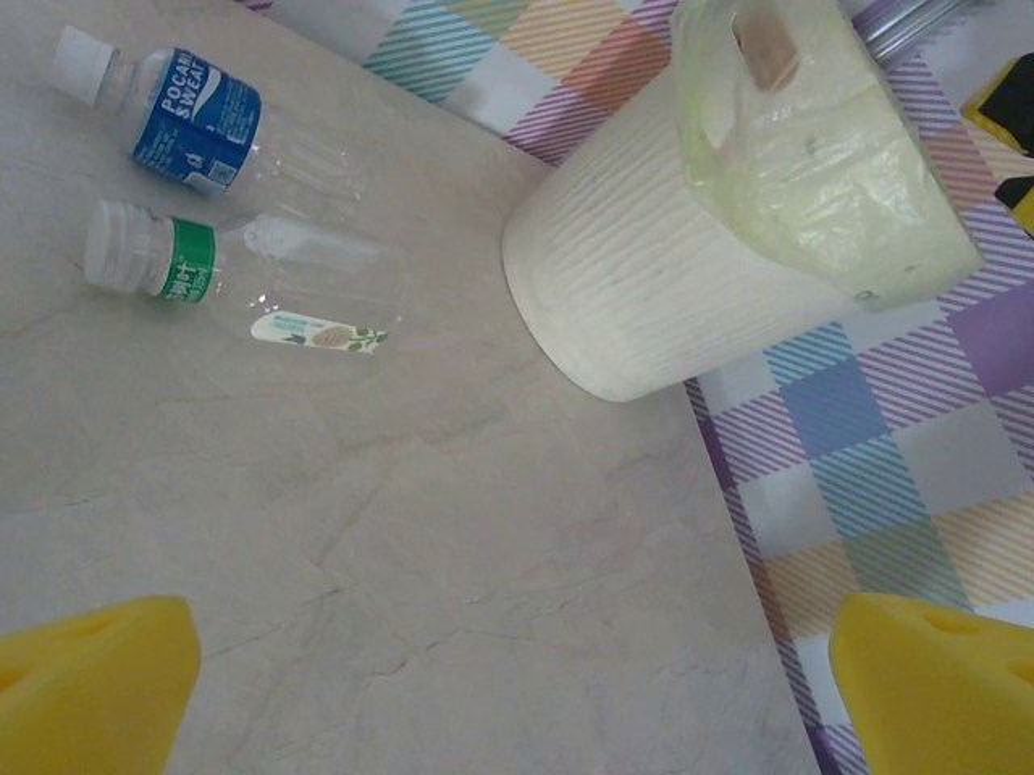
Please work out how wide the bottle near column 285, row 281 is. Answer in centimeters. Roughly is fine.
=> Approx. 7 cm
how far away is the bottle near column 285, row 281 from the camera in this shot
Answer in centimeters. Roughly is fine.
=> Approx. 32 cm
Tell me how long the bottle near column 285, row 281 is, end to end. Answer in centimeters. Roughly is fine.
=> Approx. 16 cm
